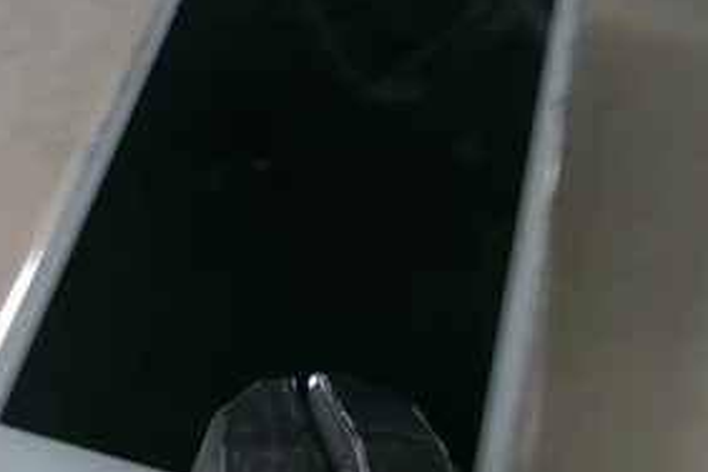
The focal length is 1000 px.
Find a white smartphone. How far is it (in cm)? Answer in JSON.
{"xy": [320, 177], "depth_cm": 12.2}
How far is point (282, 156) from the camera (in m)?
0.124
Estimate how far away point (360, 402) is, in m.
0.080
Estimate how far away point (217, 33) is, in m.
0.132
